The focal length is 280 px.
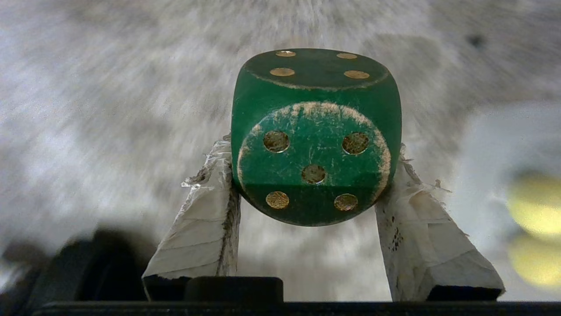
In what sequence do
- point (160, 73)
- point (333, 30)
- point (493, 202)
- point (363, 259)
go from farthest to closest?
point (363, 259) → point (493, 202) → point (160, 73) → point (333, 30)

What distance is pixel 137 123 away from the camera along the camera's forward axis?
324 millimetres

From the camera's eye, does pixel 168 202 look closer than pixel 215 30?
No

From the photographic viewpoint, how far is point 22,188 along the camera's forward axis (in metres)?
0.392

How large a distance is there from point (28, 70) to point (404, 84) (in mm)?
394

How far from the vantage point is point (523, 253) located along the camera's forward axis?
375 millimetres

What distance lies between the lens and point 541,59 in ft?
0.856

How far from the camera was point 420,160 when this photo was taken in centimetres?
33.0

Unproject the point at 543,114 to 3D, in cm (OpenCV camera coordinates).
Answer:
(28.2, -4.9, 29.0)

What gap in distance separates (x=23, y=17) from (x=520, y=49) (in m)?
0.472

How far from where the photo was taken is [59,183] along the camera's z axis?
384 millimetres

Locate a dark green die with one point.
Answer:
(316, 135)

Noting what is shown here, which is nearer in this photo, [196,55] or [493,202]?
[196,55]

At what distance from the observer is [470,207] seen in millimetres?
364

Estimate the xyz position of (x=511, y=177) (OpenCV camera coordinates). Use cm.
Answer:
(28.4, 2.1, 33.4)

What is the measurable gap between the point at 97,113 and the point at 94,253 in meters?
0.230

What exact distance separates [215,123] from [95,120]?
0.142 meters

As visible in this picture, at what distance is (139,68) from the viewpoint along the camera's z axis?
0.944ft
